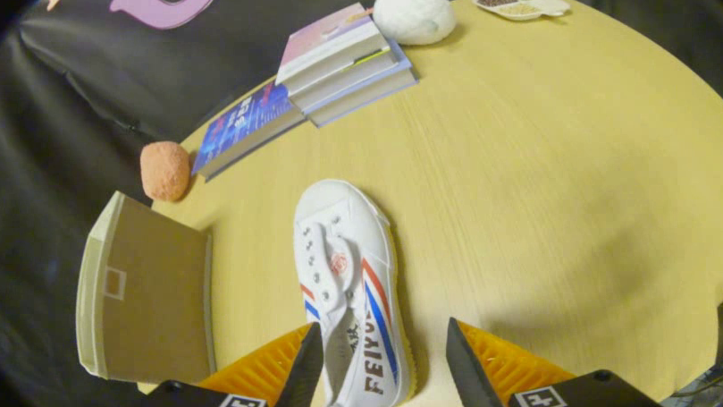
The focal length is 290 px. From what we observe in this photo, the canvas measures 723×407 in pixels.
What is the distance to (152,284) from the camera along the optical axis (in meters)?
0.279

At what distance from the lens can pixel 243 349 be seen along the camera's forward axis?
0.923ft

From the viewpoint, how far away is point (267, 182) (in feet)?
1.308

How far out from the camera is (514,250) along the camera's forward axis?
8.06 inches

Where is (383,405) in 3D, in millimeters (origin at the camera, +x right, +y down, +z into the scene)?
(12, 153, 150)

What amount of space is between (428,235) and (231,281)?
26.0 cm

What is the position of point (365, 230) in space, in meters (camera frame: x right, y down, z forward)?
(0.003, 0.024, 0.229)

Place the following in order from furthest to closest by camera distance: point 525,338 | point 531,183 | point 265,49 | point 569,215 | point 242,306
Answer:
point 265,49, point 242,306, point 531,183, point 569,215, point 525,338

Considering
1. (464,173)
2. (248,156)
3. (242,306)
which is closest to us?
(464,173)

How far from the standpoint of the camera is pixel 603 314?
144 millimetres

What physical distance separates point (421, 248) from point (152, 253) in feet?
1.066

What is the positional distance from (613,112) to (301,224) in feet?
1.144

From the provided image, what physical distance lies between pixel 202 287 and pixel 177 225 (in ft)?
0.345

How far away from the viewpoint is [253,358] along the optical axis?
0.102 m

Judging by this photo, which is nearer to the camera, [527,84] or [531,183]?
[531,183]

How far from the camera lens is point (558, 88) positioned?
0.832 ft

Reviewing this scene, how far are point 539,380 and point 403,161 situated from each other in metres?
0.262

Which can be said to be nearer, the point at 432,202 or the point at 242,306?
the point at 432,202

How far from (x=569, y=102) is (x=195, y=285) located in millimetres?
527

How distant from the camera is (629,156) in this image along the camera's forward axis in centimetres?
18.3

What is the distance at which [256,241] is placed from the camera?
1.149ft

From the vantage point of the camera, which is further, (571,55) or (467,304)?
(571,55)

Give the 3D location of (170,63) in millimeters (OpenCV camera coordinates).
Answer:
(-546, -455, 601)
